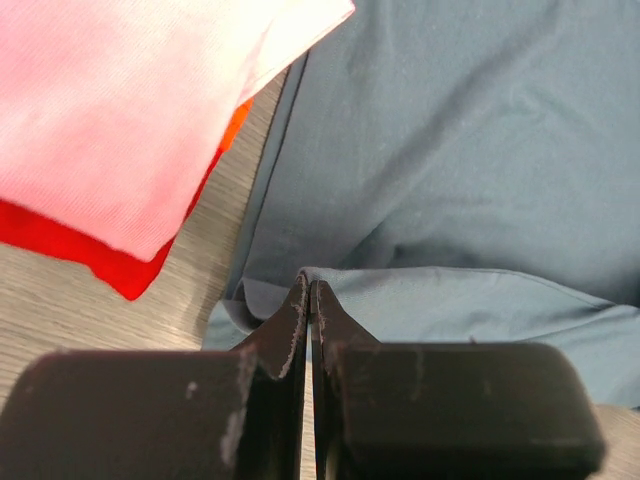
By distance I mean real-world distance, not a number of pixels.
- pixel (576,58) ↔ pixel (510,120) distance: 0.090m
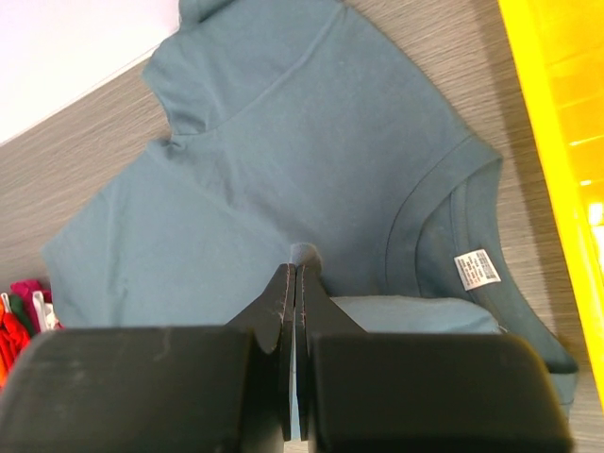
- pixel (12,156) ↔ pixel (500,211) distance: 0.708m
